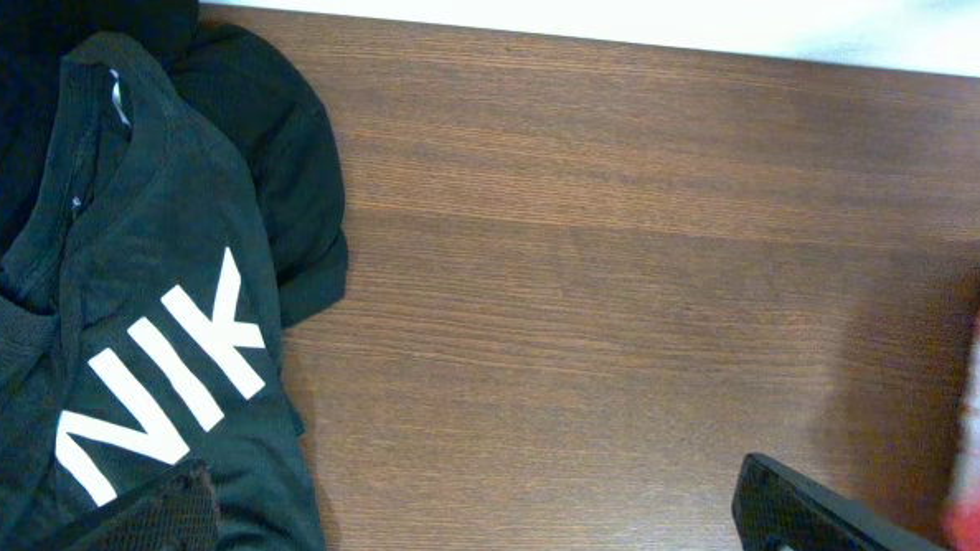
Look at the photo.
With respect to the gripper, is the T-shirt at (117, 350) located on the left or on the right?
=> Left, judging by the image.
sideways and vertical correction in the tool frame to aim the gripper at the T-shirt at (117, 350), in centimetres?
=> Move the gripper 22.8 cm to the left and 10.6 cm down.
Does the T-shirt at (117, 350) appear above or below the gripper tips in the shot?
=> The T-shirt at (117, 350) appears above the gripper tips in the shot.
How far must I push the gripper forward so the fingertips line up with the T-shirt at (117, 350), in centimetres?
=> 21.5 cm.
